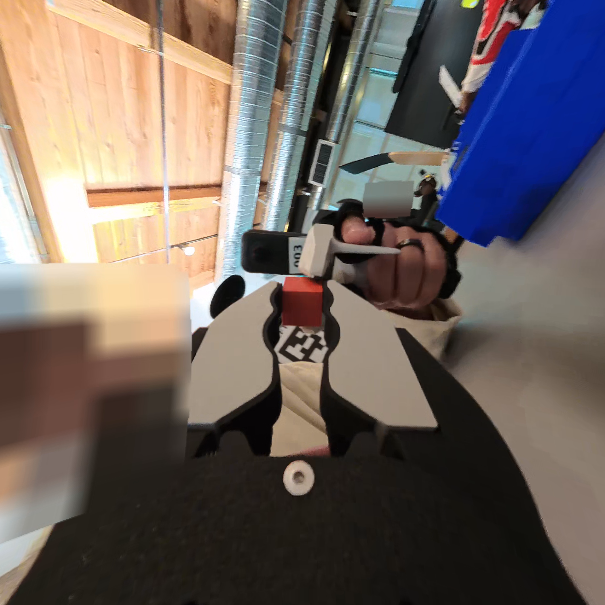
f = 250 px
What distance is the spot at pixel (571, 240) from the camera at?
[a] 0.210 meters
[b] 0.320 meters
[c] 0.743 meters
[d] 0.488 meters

a

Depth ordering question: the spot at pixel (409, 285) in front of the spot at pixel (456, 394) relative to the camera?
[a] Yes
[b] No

b

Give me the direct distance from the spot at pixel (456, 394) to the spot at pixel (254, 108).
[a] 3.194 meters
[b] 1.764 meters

a

